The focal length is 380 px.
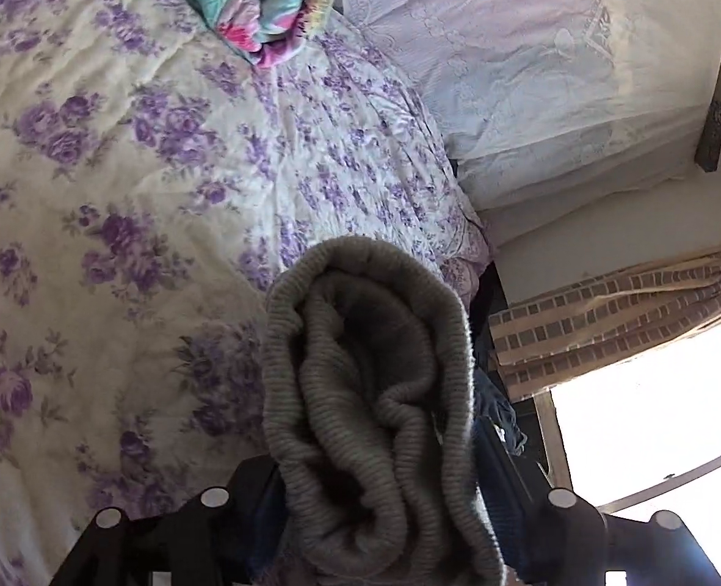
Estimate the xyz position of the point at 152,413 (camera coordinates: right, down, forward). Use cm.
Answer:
(-8.7, 4.7, 13.3)

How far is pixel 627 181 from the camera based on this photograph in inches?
41.39

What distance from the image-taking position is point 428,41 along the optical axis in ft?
2.161

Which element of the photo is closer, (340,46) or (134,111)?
(134,111)

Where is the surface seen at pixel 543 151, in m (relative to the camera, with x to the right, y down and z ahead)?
(0.492, -0.407, 0.902)

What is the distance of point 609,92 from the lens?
0.733 m

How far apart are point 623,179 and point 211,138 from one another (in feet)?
4.397

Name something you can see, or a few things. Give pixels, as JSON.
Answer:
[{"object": "grey pants", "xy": [373, 432]}]

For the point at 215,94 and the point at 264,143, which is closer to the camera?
the point at 215,94

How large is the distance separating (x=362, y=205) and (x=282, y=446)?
0.486 m

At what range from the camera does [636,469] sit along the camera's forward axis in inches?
36.62

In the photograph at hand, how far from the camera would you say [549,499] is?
0.217 ft

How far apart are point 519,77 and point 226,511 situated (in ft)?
3.053

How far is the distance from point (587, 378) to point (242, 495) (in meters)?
1.344

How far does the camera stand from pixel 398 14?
2.007ft

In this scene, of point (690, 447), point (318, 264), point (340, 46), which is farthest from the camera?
point (690, 447)

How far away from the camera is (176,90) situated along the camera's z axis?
0.202 m

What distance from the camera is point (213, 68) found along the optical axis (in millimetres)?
247
